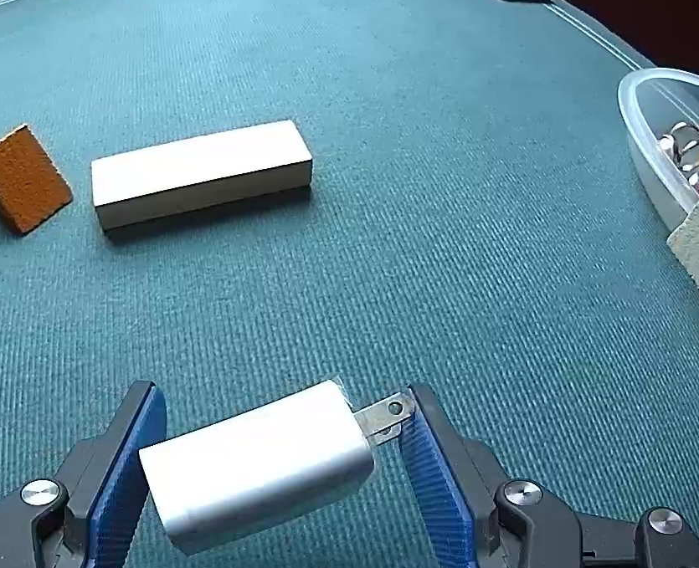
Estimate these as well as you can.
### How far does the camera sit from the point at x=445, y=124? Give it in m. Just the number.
0.259

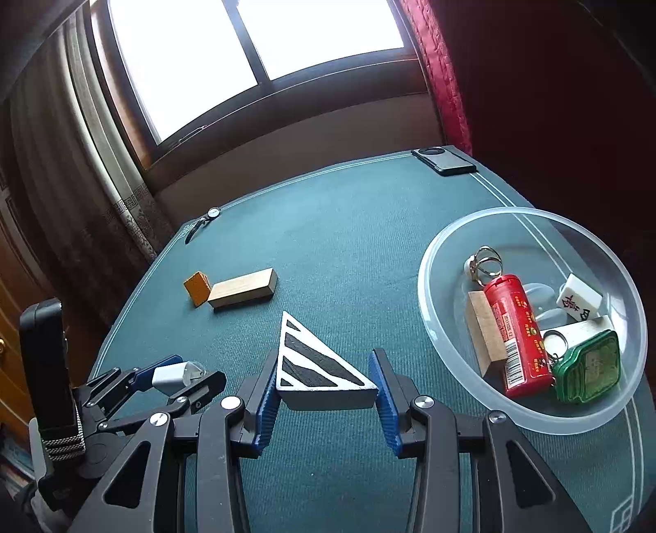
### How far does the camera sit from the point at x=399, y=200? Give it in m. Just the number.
0.344

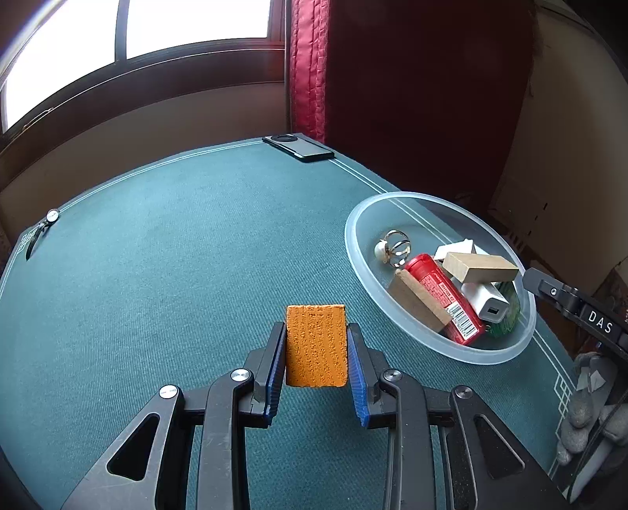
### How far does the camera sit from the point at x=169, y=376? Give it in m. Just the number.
0.138

